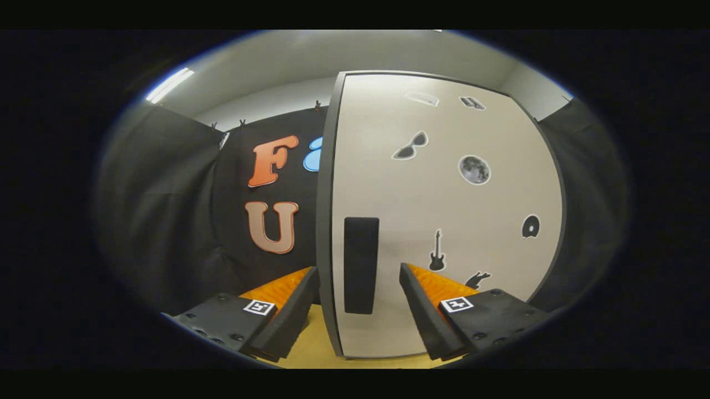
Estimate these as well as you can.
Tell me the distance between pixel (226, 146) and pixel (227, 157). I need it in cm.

13.8 centimetres

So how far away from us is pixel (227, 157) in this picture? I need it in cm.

90.7 centimetres

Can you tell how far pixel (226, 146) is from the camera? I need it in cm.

94.2 centimetres

